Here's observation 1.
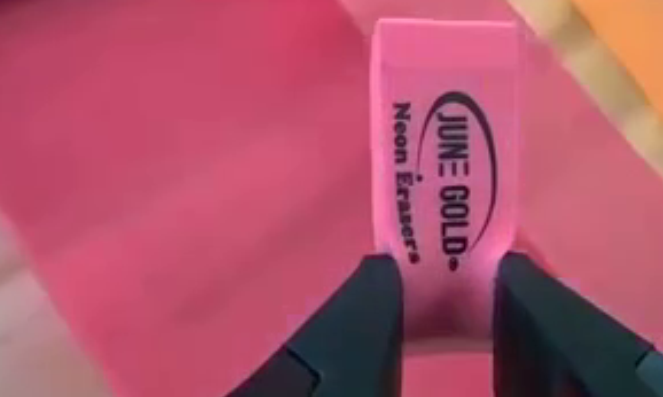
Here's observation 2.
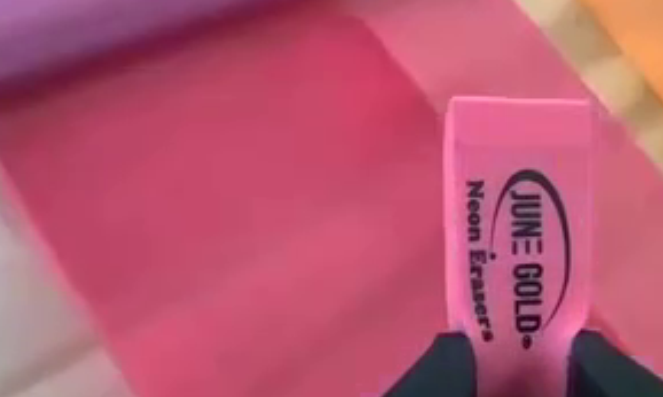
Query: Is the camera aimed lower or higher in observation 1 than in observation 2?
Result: Lower
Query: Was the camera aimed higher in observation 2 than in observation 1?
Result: Yes
